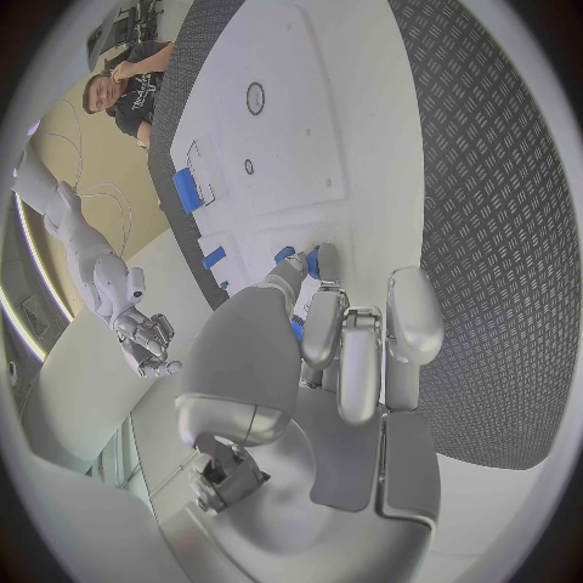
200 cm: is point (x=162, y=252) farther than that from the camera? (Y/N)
N.
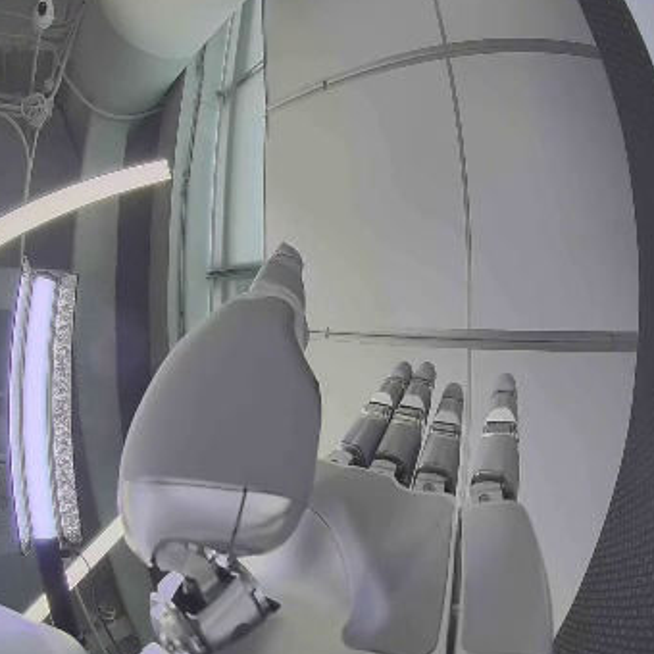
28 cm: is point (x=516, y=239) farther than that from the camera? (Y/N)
Y.
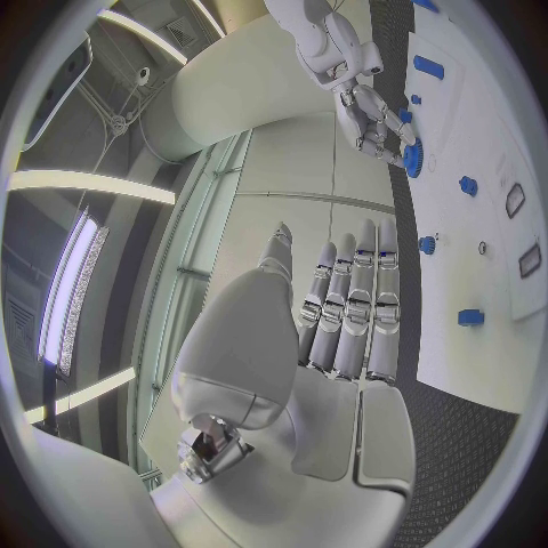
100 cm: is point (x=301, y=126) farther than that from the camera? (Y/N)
Y.
